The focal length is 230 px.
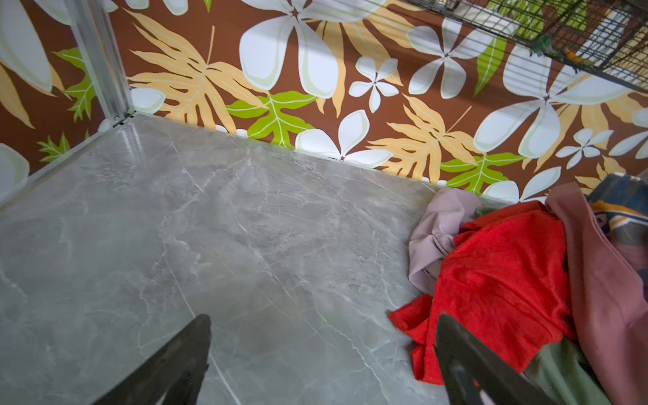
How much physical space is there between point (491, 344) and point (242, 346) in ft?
0.867

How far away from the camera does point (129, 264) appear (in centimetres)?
25.5

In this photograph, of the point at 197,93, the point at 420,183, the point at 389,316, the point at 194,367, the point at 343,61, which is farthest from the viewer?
the point at 420,183

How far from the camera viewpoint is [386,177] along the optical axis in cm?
51.6

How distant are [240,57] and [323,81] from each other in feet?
0.516

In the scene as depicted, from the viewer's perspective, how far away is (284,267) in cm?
30.0

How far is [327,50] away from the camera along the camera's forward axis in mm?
408

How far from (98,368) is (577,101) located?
2.663 feet

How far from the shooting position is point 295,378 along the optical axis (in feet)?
0.729

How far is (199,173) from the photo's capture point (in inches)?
14.85

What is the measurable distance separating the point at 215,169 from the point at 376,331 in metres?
0.341

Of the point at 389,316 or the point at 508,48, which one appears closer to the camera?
the point at 389,316

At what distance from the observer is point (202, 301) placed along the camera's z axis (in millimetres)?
248

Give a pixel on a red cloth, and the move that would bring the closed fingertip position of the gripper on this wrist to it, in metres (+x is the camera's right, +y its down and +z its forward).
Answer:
(501, 280), offset (0.206, 0.036, 0.167)

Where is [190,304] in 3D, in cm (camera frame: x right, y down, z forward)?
(-14.2, 10.5, 24.4)

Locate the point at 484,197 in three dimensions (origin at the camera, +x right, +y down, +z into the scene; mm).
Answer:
(427, -5, 598)

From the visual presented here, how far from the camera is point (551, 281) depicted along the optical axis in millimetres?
247

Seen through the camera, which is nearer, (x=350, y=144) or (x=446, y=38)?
(x=446, y=38)
